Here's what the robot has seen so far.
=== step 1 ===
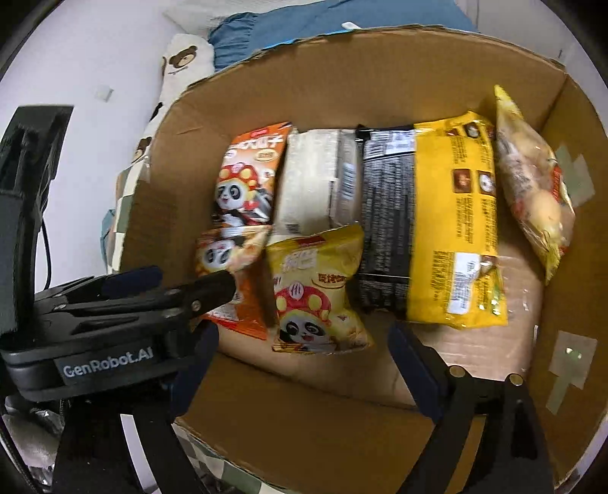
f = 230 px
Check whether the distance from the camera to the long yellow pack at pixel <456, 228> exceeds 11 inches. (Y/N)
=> N
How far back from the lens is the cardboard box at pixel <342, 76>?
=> Judging by eye, the cardboard box at pixel <342, 76> is 5.1 inches from the camera.
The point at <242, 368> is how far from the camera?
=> The depth of the point at <242, 368> is 7.7 inches.
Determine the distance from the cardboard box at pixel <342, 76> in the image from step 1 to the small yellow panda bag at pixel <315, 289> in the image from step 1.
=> The direct distance between the cardboard box at pixel <342, 76> in the image from step 1 and the small yellow panda bag at pixel <315, 289> in the image from step 1 works out to 6.0 inches.
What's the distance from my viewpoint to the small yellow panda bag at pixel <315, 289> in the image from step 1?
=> The camera depth at the small yellow panda bag at pixel <315, 289> in the image from step 1 is 5.7 inches.
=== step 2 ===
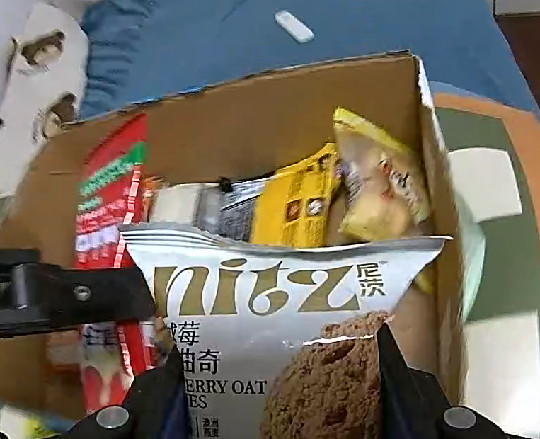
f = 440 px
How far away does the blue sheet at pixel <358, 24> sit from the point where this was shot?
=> Judging by eye, the blue sheet at pixel <358, 24> is 40.2 inches from the camera.
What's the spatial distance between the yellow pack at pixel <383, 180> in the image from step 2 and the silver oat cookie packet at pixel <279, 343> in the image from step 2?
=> The Euclidean distance from the yellow pack at pixel <383, 180> in the image from step 2 to the silver oat cookie packet at pixel <279, 343> in the image from step 2 measures 7.4 inches.
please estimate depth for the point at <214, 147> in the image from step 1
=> The range from the camera to the point at <214, 147> in the image from step 1 is 8.6 inches.
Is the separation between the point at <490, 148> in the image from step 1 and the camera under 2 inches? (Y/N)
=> N
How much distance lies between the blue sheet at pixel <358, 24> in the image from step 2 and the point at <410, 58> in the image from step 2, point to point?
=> The Euclidean distance from the blue sheet at pixel <358, 24> in the image from step 2 to the point at <410, 58> in the image from step 2 measures 33.6 inches.
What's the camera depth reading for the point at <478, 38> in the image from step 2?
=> The point at <478, 38> in the image from step 2 lies at roughly 34.5 inches from the camera.
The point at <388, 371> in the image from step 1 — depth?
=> The depth of the point at <388, 371> in the image from step 1 is 6.1 inches.
